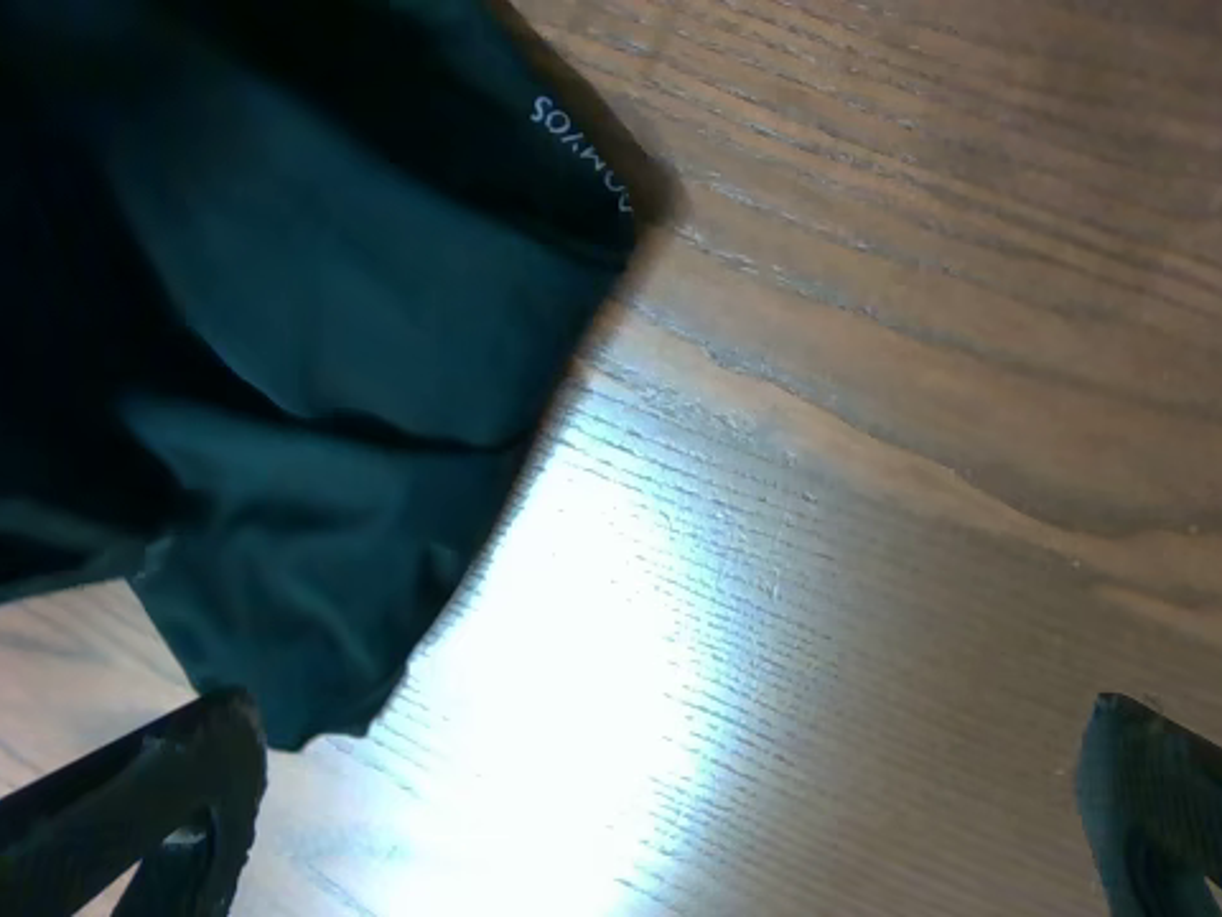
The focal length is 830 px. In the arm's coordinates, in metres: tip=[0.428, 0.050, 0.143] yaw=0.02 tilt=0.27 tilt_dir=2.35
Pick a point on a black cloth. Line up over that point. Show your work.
Black cloth: pixel (207, 393)
Going straight down, the gripper lands at: (770, 456)
Offset right in the image ≈ -0.180 m
Offset up in the image ≈ 0.014 m
Image right, in the arm's axes = (cos(yaw), sin(yaw)) = (cos(0.02), sin(0.02)) = (1.000, 0.020)
Image up, in the arm's axes = (-sin(yaw), cos(yaw)) = (-0.020, 1.000)
Move = offset right * image right + offset up * image up = -0.180 * (1.000, 0.020) + 0.014 * (-0.020, 1.000) = (-0.180, 0.010) m
New position = tip + move = (0.428, 0.050) + (-0.180, 0.010) = (0.248, 0.060) m
Length of the move = sqrt((-0.180)^2 + 0.010^2) = 0.180 m
Already lined up (within 0.02 m)? 0.180 >= 0.02, so no
